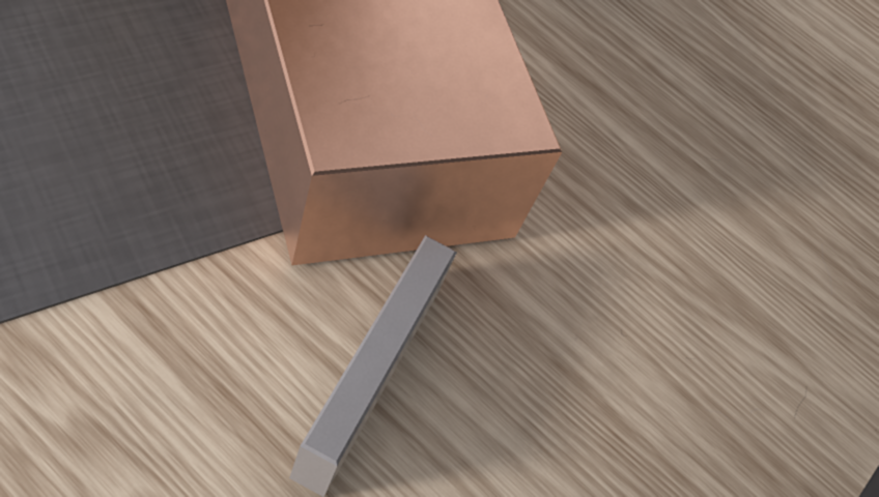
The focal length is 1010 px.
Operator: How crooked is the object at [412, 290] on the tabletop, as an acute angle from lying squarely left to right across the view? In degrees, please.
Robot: Around 65°.
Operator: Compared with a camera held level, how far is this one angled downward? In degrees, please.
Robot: Around 55°.
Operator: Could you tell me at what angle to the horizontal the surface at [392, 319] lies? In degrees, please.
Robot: Around 0°.
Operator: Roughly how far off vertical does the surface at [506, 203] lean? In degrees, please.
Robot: Around 0°.
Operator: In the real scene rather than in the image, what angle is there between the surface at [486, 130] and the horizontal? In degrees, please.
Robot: Around 0°.
